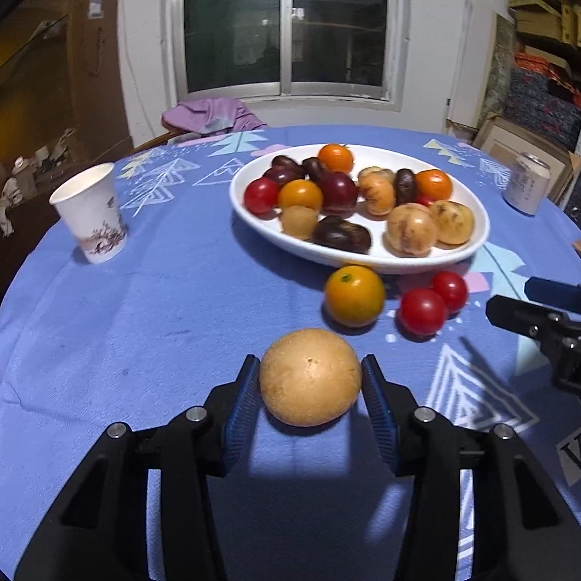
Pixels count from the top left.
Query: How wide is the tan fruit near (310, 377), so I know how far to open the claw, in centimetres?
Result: 4.4
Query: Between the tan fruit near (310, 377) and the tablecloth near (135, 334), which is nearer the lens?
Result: tan fruit
